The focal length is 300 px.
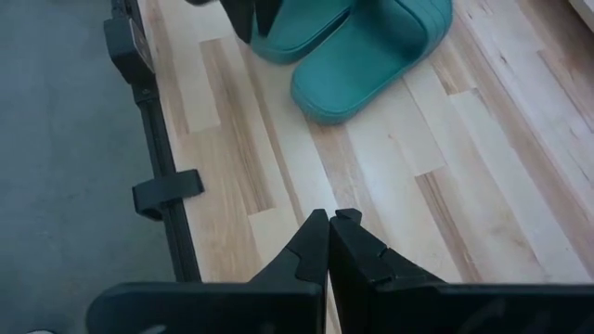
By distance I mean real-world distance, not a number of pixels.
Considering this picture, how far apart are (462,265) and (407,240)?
5.9 centimetres

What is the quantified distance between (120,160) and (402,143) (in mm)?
1135

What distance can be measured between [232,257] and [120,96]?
1228 millimetres

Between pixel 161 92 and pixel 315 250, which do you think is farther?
pixel 161 92

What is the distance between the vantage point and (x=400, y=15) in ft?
1.046

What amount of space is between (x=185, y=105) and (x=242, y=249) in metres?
0.165

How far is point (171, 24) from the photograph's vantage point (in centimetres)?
35.8

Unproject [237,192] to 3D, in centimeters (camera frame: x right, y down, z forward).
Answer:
(-5.9, 2.4, 29.8)

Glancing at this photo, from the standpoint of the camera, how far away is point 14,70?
1234 mm

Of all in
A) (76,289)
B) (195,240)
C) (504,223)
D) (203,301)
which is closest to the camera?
(203,301)

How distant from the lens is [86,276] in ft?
3.303

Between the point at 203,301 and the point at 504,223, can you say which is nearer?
the point at 203,301

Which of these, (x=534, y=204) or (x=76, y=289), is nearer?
(x=534, y=204)

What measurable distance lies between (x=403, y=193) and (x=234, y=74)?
0.227 meters

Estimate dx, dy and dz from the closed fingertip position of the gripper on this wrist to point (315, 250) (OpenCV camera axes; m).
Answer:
(-0.006, 0.001, -0.036)

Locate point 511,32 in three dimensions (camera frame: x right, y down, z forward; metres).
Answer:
(0.293, -0.185, 0.407)

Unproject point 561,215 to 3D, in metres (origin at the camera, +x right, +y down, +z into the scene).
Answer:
(0.286, 0.051, 0.323)

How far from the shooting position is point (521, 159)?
0.342m

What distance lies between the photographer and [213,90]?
13.12 inches

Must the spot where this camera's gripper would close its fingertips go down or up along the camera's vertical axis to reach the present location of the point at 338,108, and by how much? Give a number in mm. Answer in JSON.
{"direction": "up", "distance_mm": 80}

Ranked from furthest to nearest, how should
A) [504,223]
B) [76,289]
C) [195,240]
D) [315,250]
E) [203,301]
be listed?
1. [76,289]
2. [504,223]
3. [195,240]
4. [315,250]
5. [203,301]

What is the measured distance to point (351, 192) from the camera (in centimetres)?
30.9

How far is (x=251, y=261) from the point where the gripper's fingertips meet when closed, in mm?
189

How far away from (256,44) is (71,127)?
3.900 ft

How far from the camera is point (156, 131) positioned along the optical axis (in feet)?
1.022

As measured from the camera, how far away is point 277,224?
29.1 centimetres

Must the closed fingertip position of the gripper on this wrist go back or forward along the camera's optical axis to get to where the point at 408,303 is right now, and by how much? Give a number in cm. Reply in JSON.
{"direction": "back", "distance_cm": 6.5}
